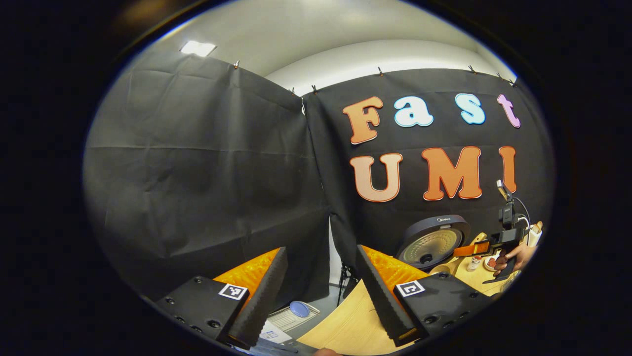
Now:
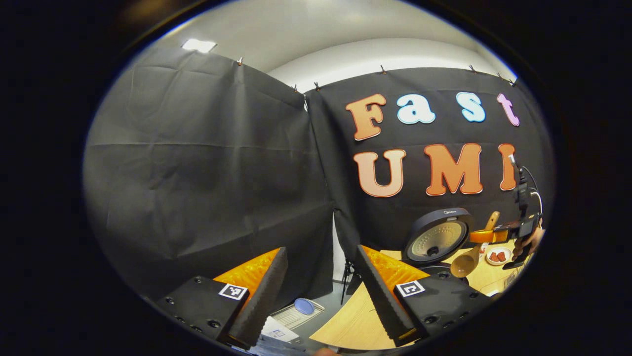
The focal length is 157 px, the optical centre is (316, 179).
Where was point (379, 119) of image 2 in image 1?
[376, 123]
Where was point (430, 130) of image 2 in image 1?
[428, 133]
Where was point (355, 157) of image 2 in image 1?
[352, 161]
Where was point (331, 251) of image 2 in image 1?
[327, 255]
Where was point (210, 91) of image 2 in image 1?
[205, 95]
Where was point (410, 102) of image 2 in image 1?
[407, 104]
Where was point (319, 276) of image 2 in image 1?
[315, 279]
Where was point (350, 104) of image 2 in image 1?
[347, 107]
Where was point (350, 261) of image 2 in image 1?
[346, 265]
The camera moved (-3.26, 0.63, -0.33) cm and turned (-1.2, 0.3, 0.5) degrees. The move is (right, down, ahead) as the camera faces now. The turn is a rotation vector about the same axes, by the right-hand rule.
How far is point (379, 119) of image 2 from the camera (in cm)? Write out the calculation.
Same point in image 1: (376, 123)
Lens distortion: too large to triangulate
Estimated depth ≈ 88.1 cm
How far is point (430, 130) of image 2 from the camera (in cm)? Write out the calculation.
Same point in image 1: (428, 133)
Lens distortion: too large to triangulate
Estimated depth ≈ 67.8 cm
